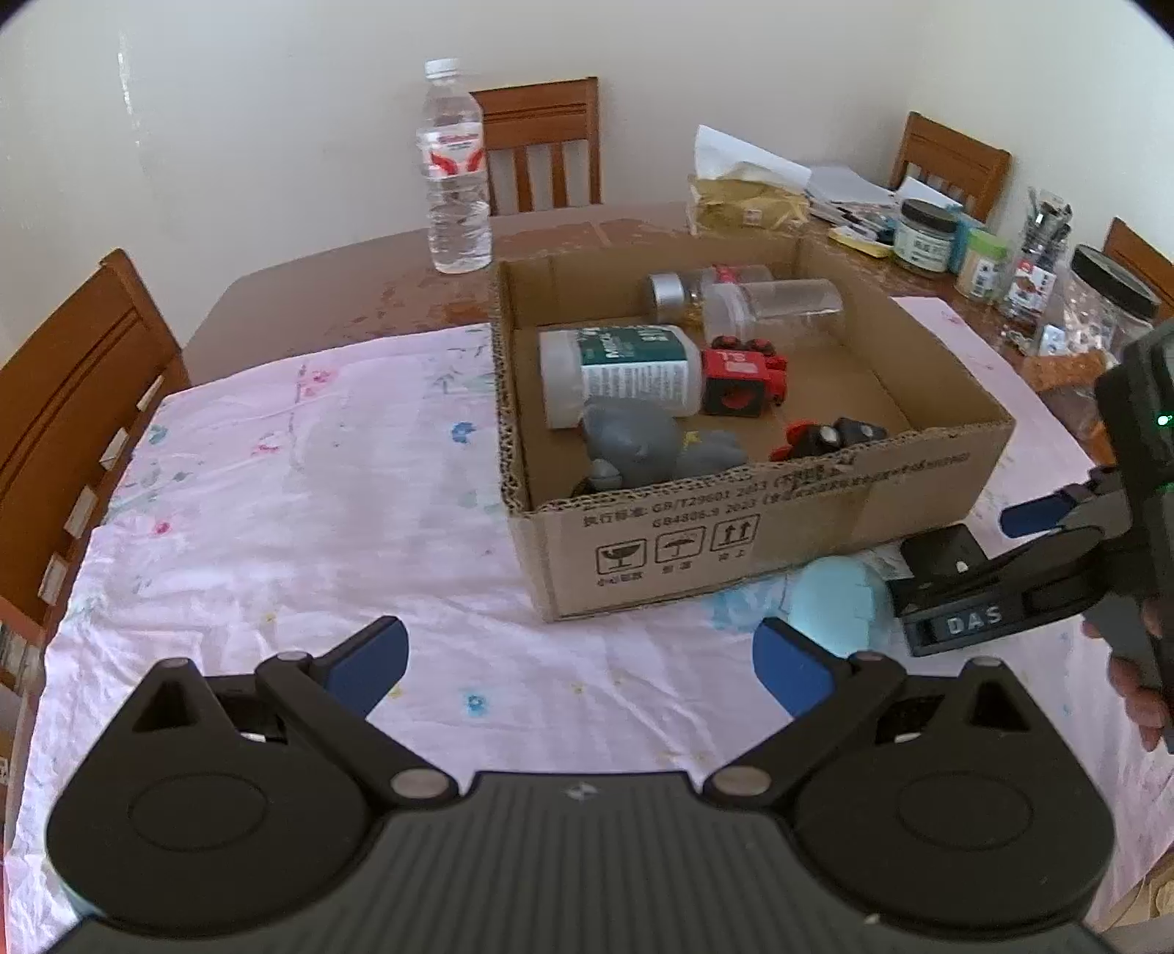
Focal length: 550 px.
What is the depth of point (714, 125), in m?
1.109
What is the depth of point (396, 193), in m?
1.098
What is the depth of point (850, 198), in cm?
100.4
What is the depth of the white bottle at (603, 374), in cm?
27.8
